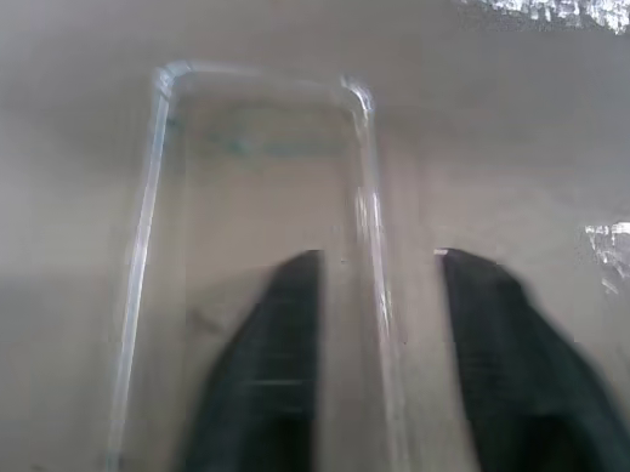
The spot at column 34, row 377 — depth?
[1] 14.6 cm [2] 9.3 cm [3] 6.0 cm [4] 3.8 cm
2

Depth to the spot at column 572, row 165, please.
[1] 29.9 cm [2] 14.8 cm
2

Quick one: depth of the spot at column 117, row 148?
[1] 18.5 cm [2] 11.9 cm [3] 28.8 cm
2

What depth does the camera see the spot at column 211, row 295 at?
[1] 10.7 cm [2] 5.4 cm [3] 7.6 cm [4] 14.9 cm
1

